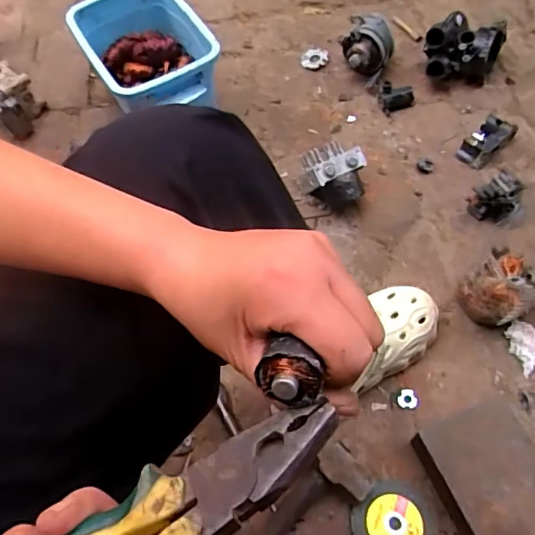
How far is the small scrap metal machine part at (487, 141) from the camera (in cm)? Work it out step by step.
Edge pixels: (463, 162), (507, 121)
Actual size ≈ 10.4 cm
Size in pixels = √((507 − 463)² + (162 − 121)²) = 60 px
Focal length ≈ 520 px
Distance = focal length × actual size ÷ size in pixels = 520 × 10.4 ÷ 60 = 90.1 cm
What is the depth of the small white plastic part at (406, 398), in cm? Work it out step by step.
Edge pixels: (396, 399), (418, 399)
Actual size ≈ 3.0 cm
Size in pixels = 418 − 396 = 22 px
Distance = focal length × actual size ÷ size in pixels = 520 × 3.0 ÷ 22 = 70.9 cm
